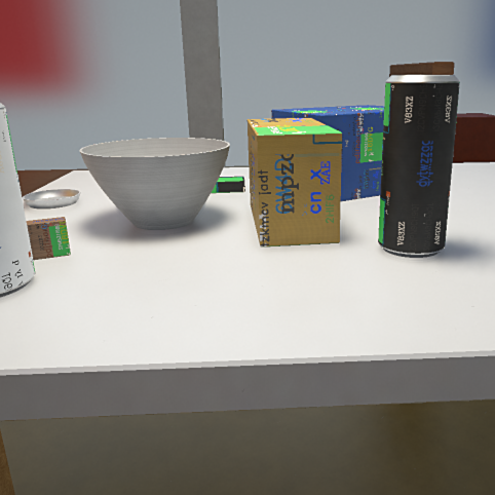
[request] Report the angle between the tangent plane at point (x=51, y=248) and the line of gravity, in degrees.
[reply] approx. 0°
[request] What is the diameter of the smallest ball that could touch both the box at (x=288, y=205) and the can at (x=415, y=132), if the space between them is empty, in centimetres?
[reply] approx. 3.2 cm
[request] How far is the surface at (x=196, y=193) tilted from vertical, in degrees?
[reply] approx. 31°
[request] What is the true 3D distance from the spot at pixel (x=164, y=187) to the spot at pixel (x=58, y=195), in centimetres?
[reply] approx. 23.4 cm
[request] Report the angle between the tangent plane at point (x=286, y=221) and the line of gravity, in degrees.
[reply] approx. 0°
